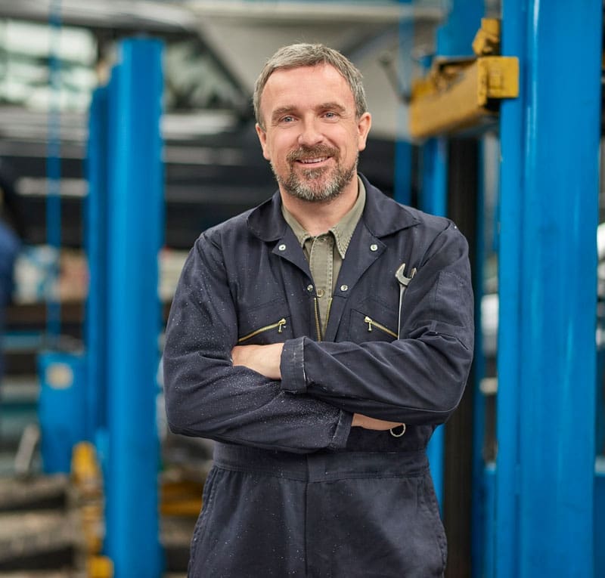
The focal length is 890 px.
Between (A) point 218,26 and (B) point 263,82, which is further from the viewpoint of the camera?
(A) point 218,26

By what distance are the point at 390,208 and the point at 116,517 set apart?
5.85ft

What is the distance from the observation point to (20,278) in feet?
24.4

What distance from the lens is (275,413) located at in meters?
1.49

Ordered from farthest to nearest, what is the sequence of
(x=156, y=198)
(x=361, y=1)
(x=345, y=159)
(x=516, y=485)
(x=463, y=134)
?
(x=361, y=1), (x=156, y=198), (x=463, y=134), (x=516, y=485), (x=345, y=159)

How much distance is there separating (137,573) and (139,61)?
1.66 m

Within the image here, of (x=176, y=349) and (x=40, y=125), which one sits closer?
(x=176, y=349)

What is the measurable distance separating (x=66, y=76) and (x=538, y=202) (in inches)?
228

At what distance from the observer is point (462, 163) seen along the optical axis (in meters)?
2.47

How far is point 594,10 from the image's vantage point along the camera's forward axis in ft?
5.88

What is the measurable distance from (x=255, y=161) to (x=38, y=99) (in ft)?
6.06

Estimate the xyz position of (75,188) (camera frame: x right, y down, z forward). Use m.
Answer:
(-1.93, -0.85, 7.58)

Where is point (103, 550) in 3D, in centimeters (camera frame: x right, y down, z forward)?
(-73, 97, 331)

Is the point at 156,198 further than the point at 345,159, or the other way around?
the point at 156,198

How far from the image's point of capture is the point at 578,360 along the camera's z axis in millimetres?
1779

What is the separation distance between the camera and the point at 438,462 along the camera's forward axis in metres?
2.41

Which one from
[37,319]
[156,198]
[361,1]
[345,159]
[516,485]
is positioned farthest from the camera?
[37,319]

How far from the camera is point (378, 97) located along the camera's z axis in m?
6.48

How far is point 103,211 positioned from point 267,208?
2.77m

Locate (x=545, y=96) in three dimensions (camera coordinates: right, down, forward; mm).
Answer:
(485, -385, 1784)

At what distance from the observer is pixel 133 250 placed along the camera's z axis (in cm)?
289

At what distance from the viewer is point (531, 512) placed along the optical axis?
1.80m

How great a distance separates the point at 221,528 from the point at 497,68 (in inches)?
41.4
